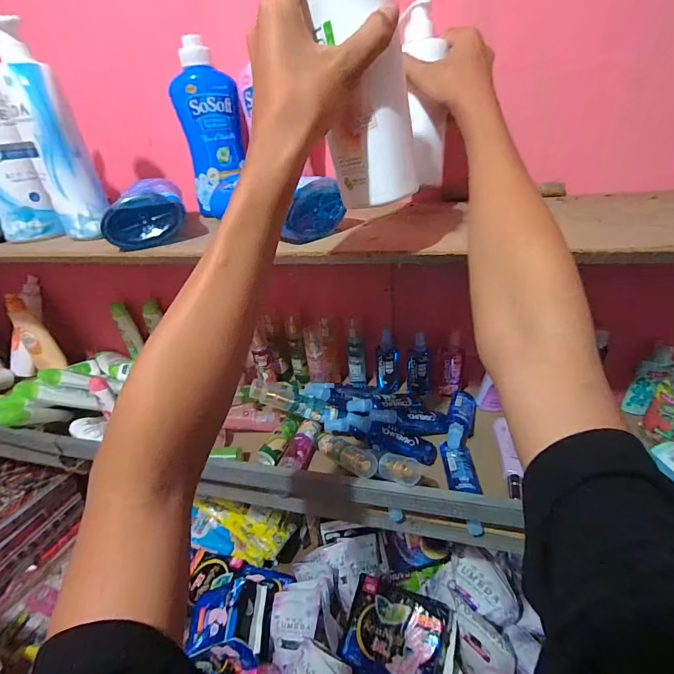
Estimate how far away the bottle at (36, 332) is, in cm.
83.8
